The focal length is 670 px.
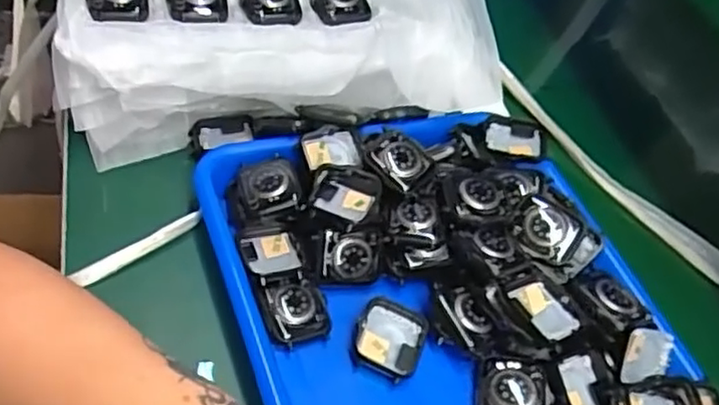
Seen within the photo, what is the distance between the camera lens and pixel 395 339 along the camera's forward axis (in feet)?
1.31

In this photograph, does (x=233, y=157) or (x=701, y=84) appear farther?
(x=701, y=84)

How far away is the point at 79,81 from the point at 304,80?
0.14 m

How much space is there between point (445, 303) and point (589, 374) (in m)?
0.09

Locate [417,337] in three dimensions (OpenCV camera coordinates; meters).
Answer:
(0.032, 0.078, 0.398)

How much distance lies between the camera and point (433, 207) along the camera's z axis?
425mm

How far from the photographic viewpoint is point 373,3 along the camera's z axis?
0.46 metres

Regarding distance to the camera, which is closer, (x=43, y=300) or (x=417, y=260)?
(x=43, y=300)

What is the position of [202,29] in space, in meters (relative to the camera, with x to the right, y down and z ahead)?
(-0.100, -0.111, 0.416)

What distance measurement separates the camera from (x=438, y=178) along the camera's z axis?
1.449ft

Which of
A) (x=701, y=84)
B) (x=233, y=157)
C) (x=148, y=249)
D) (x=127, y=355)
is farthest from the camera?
(x=701, y=84)

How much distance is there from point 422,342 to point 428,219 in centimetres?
7.4

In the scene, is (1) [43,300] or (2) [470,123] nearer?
(1) [43,300]

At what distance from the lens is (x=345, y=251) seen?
0.40 metres

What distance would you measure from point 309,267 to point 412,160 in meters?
0.10

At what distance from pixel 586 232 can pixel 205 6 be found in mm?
276

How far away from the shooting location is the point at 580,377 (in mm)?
399

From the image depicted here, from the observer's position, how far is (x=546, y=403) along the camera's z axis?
1.245ft

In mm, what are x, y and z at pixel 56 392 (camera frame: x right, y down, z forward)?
(-134, 85, 283)

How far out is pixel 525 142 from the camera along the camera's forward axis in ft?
1.62

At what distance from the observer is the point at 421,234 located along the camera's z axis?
415 millimetres

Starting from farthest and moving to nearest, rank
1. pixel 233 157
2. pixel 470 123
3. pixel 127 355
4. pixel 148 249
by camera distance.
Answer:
1. pixel 470 123
2. pixel 233 157
3. pixel 148 249
4. pixel 127 355

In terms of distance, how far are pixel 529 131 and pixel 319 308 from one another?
0.687ft
